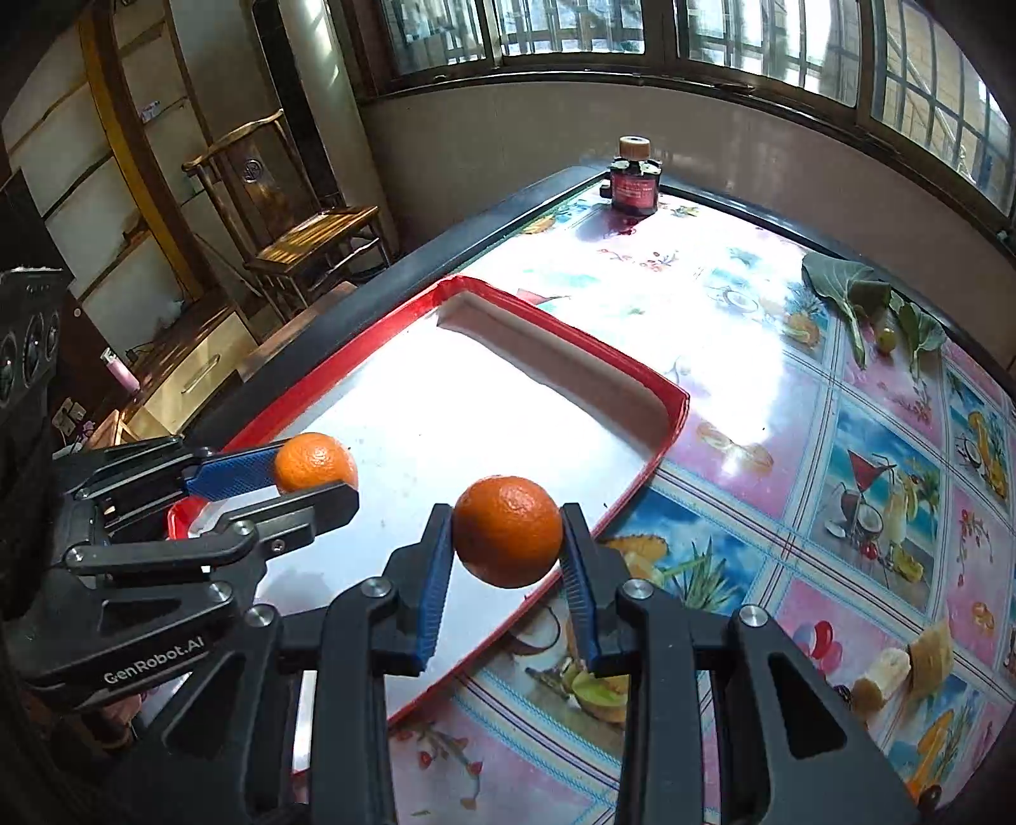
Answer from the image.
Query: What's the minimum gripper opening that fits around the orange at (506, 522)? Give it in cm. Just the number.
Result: 3.1
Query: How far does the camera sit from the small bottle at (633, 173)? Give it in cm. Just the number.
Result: 34.7
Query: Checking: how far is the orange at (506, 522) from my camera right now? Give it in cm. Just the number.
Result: 9.9
